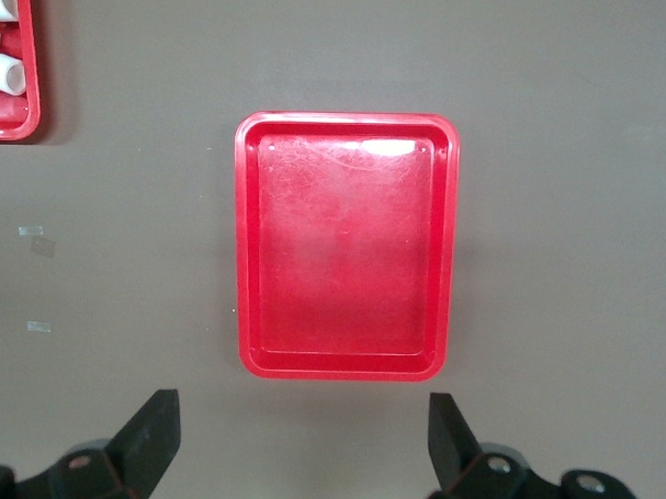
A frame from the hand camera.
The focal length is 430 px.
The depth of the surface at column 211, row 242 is 54.9 cm.
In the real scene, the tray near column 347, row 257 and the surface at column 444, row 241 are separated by 12.3 cm, point to point.
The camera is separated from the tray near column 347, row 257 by 54.7 cm.
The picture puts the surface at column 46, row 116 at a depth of 52.7 cm.
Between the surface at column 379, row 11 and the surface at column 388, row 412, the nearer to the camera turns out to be the surface at column 379, row 11.
